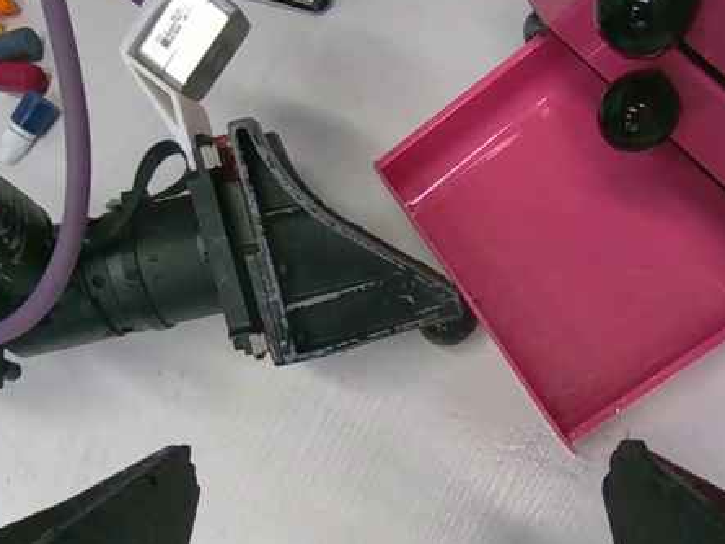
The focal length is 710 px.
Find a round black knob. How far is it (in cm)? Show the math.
Pixel: (637, 113)
Opposite edges: (600, 110), (680, 110)
Span in pixels = 680 - 600 = 80 px
True span: about 2.9 cm
Distance = focal length * true span / span in pixels = 710 * 2.9 / 80 = 25.7 cm
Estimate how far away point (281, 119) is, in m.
0.427
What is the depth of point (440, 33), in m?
0.409
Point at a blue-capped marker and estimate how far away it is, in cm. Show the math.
Pixel: (33, 116)
Opposite edges: (3, 162), (44, 100)
Span in pixels = sqrt((44 - 3)^2 + (162 - 100)^2) = 74 px
True span: about 5.2 cm
Distance = focal length * true span / span in pixels = 710 * 5.2 / 74 = 49.9 cm
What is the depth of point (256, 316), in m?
0.297
